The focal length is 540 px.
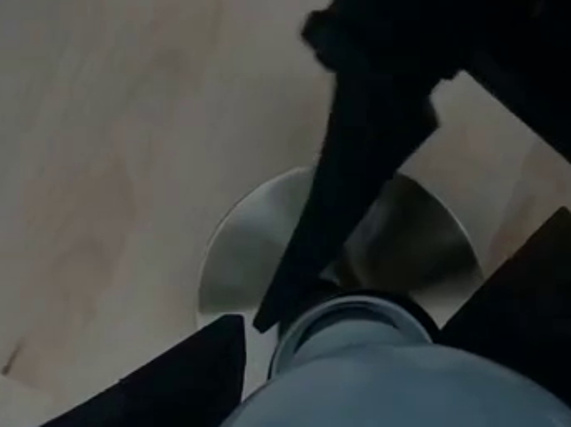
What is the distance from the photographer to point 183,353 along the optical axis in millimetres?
86

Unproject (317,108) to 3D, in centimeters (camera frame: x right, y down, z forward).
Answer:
(1.2, -3.9, 20.7)

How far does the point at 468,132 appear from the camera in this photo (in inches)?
7.95

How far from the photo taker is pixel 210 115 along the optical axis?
21.0cm

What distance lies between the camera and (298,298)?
0.429 ft

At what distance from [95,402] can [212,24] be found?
0.173 m

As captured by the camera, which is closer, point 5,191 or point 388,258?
point 388,258

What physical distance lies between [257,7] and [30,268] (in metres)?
0.131

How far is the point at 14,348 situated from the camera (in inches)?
8.19

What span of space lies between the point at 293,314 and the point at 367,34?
6.8 cm

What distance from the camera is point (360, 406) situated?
0.178 feet

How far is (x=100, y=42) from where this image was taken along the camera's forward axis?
0.707 feet

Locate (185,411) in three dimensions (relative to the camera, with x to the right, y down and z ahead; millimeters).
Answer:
(-14, 27, 74)

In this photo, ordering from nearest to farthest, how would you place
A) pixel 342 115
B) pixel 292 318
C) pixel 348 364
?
pixel 348 364
pixel 342 115
pixel 292 318

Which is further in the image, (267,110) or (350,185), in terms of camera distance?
(267,110)

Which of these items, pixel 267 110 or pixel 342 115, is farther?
pixel 267 110

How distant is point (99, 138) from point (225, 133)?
49 millimetres

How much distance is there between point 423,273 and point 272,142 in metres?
0.074

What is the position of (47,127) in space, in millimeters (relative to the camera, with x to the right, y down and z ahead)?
(-91, -33, 215)

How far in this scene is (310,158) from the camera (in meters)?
0.205

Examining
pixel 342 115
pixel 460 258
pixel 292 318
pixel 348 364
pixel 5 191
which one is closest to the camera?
pixel 348 364

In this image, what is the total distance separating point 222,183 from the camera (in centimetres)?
20.7
